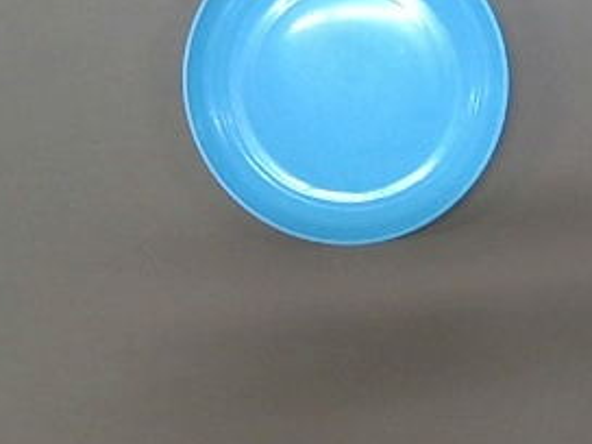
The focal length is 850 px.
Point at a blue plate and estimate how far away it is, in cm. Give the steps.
Pixel: (349, 79)
Opposite edges: (181, 81), (510, 81)
Apparent span = 510 − 181 = 329 px
Actual span ≈ 20.0 cm
Depth = focal length × actual span ÷ apparent span = 850 × 20.0 ÷ 329 = 51.7 cm
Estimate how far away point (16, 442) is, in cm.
58.0
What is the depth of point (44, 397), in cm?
57.4
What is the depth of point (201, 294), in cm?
55.9
